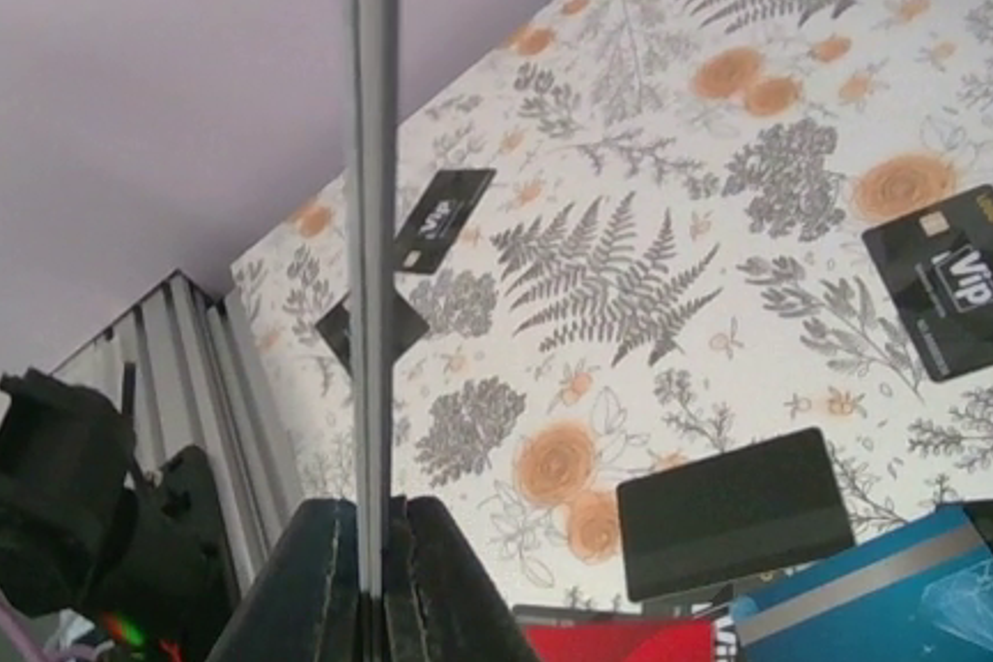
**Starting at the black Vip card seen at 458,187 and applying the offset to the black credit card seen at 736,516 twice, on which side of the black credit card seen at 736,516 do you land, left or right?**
right

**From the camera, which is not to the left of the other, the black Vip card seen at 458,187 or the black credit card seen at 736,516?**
the black credit card

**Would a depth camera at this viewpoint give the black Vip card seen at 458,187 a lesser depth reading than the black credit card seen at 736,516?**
no

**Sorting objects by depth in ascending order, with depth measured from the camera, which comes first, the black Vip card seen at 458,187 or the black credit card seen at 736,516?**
the black credit card

